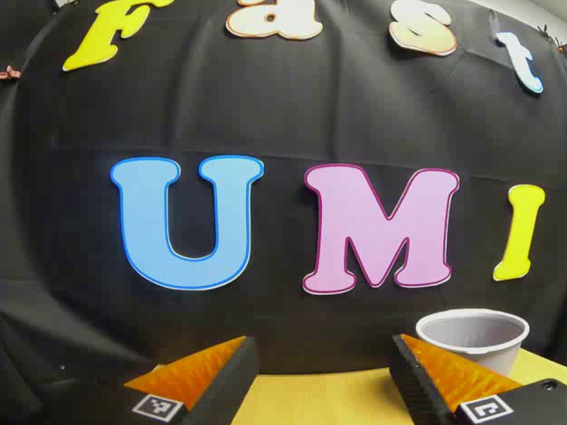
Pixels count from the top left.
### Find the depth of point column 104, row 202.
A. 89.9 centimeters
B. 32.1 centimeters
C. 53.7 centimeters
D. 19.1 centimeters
C

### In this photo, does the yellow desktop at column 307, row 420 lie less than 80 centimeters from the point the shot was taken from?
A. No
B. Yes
B

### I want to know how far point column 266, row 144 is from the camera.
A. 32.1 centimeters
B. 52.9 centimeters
B

